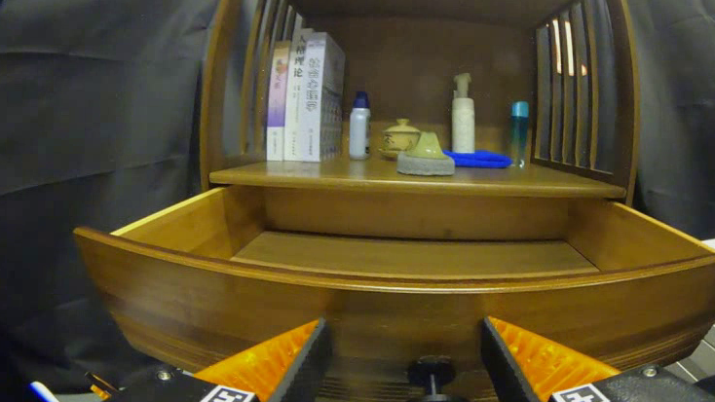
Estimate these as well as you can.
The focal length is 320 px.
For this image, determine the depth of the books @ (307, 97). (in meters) 0.495 meters
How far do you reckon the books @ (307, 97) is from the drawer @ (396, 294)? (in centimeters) 44.2 centimeters
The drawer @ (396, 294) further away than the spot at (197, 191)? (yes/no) no
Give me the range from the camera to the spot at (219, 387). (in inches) 3.0 inches
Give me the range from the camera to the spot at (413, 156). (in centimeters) 39.6 centimeters
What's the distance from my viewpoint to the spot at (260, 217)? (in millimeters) 486 millimeters
